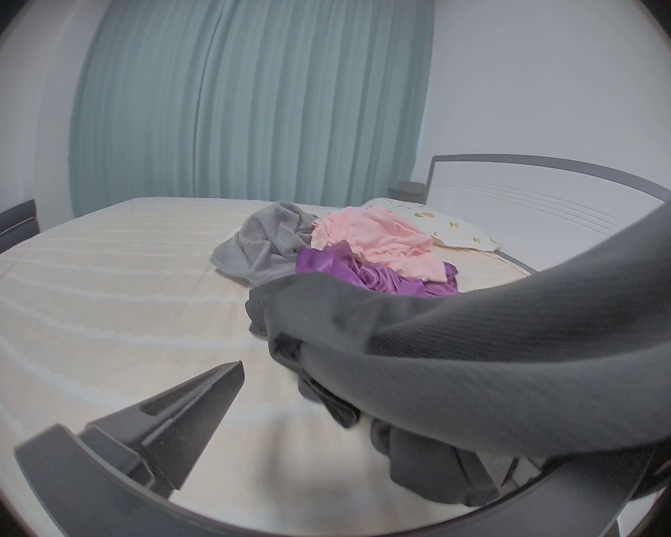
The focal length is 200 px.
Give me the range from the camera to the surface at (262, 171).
1.32 meters

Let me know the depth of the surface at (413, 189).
1.35 meters

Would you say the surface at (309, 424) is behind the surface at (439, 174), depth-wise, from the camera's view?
no

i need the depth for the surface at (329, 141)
1.30 meters

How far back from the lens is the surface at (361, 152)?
1.39 meters

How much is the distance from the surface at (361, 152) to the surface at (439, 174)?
0.62 meters

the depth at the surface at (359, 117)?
1.26 meters

